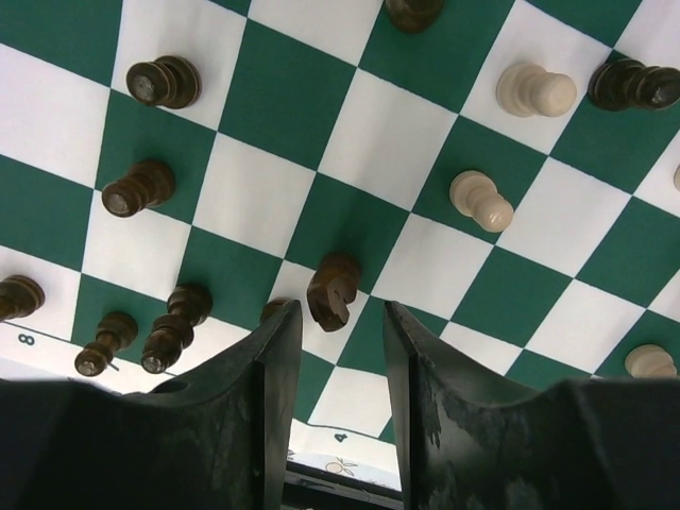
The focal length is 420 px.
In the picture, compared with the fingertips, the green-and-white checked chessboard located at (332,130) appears higher.
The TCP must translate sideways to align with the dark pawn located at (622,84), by 8.6 cm right.
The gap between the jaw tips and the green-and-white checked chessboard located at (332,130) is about 6.4 cm.
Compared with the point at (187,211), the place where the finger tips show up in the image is lower.
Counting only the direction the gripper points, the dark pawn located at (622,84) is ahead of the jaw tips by 3.8 cm.
